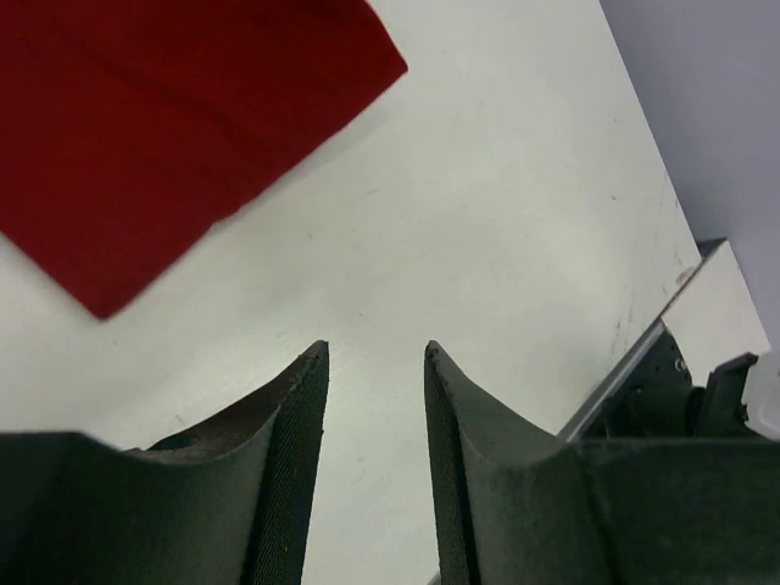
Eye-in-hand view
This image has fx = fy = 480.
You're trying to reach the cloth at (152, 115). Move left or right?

Left

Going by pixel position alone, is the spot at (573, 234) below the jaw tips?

No

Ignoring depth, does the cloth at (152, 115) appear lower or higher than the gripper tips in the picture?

Higher

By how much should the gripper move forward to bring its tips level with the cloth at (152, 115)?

17.7 centimetres

